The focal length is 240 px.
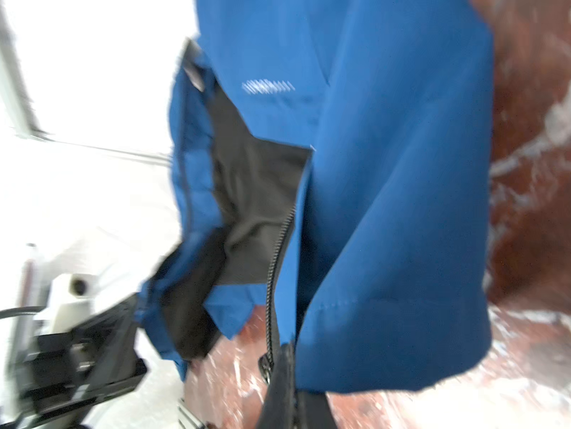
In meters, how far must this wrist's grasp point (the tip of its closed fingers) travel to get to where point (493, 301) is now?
0.121

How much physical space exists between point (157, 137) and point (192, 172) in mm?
444

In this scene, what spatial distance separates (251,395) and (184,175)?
375mm

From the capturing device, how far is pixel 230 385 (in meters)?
0.416

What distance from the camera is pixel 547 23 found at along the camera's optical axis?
120 millimetres

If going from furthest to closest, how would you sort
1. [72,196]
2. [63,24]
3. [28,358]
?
[72,196], [63,24], [28,358]

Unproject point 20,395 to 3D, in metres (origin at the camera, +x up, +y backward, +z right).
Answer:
(-0.146, -0.213, -0.228)

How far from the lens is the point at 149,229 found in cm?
81.3

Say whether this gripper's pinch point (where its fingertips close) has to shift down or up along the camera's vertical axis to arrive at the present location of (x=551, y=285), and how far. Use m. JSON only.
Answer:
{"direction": "up", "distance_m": 0.019}

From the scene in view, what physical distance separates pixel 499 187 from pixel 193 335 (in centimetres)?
36.2

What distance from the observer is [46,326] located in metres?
0.269

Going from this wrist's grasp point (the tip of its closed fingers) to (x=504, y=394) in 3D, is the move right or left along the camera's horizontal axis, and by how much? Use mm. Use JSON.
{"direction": "right", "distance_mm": 115}

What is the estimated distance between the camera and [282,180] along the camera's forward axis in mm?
267

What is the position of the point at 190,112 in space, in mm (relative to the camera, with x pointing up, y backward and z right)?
(191, -492, -190)

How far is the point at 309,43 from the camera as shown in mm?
212

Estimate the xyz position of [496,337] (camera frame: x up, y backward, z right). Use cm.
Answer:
(-6.3, -12.8, 11.6)

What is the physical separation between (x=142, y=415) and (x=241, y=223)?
668 mm

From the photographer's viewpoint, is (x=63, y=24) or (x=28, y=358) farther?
(x=63, y=24)

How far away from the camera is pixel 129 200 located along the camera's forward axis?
80.9 cm

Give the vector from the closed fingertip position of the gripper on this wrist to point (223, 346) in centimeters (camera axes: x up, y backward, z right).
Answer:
(-17.9, -35.8, -11.7)

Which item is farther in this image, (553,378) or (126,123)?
(126,123)

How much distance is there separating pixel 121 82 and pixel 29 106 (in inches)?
9.61

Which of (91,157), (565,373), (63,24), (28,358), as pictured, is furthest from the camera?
(91,157)

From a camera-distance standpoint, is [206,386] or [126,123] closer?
[206,386]

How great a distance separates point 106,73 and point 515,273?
0.802m

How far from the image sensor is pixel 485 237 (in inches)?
4.14

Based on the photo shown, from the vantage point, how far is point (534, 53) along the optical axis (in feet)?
0.403
